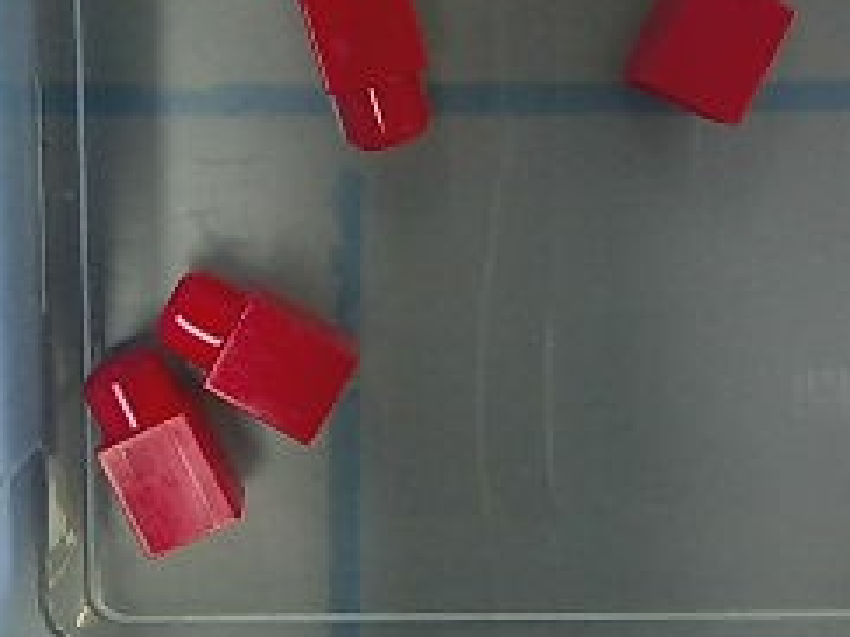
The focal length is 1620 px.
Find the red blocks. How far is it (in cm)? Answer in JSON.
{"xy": [362, 47], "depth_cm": 46.7}
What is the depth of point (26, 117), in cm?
50.4
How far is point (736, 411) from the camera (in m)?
0.510
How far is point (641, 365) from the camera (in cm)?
51.0
